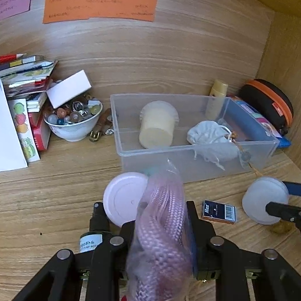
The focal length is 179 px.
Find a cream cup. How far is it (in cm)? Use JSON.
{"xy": [157, 123], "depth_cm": 26.5}
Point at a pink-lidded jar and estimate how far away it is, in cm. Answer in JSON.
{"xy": [124, 196], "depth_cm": 16.7}
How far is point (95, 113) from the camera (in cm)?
26.8
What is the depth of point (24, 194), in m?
0.189
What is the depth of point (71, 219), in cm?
18.5
